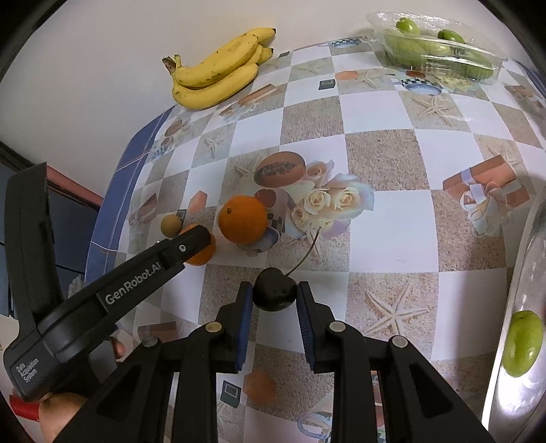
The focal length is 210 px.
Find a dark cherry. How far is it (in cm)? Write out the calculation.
Location: (273, 292)
Opposite edges: (274, 268), (274, 311)
Span in the image = 311 − 268 = 43 px
Real span ≈ 2.6 cm
Depth = focal length × real span / span in the image = 210 × 2.6 / 43 = 12.7 cm
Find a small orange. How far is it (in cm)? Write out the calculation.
Location: (243, 217)
Opposite edges: (225, 238), (260, 202)
Span in the image = √((260 − 225)² + (238 − 202)²) = 50 px
Real span ≈ 4.0 cm
Depth = focal length × real span / span in the image = 210 × 4.0 / 50 = 16.8 cm
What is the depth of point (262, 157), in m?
0.205
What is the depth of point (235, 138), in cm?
23.6
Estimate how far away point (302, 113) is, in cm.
19.8
